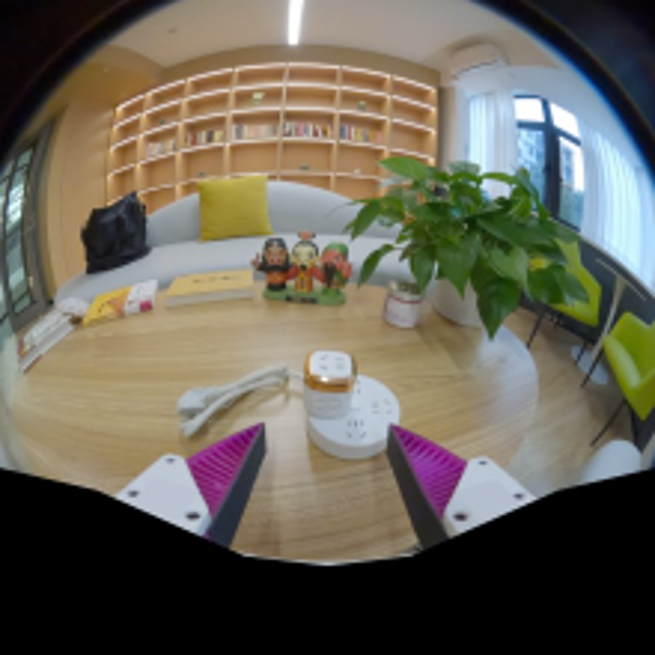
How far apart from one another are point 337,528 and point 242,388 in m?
0.18

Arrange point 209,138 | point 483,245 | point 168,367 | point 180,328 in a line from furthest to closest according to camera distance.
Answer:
point 209,138, point 180,328, point 168,367, point 483,245

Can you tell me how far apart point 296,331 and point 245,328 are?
88 mm

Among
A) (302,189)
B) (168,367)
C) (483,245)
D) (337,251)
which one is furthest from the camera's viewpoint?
(302,189)

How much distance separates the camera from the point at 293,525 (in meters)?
0.17

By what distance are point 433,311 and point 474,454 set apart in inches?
14.11

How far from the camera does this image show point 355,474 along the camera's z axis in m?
0.22

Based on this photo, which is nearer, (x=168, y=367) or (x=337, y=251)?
(x=168, y=367)

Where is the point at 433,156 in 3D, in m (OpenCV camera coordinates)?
(1.196, -1.944, 2.291)

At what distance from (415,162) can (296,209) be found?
1145 mm

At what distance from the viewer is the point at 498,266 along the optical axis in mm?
239

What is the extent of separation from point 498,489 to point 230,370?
1.102 feet

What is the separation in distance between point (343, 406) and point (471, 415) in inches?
7.22

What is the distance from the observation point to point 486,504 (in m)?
0.06

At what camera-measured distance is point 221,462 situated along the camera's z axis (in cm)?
10.5

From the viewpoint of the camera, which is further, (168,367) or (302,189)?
(302,189)

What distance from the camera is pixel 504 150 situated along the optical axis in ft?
5.33

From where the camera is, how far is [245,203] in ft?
4.00

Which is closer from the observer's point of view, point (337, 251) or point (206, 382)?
point (206, 382)

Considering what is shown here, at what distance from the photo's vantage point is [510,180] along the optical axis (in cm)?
30.1

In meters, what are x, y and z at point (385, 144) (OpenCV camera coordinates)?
(0.619, -1.958, 2.220)

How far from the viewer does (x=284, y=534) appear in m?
0.16

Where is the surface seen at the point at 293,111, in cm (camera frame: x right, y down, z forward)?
(-35.2, -222.0, 194.8)
